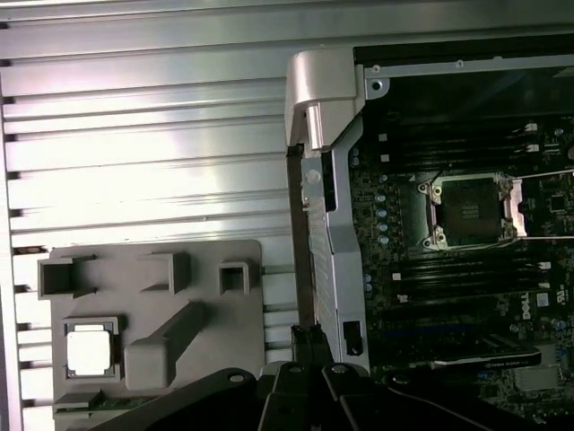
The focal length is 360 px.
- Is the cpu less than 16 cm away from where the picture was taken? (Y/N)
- N
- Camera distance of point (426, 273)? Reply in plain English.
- The estimated depth of point (426, 273) from the camera is 35.3 cm.
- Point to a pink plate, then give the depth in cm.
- I can't tell, because I don't see any pink plate.
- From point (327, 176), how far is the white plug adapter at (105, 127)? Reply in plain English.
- I can't find the white plug adapter in this picture.
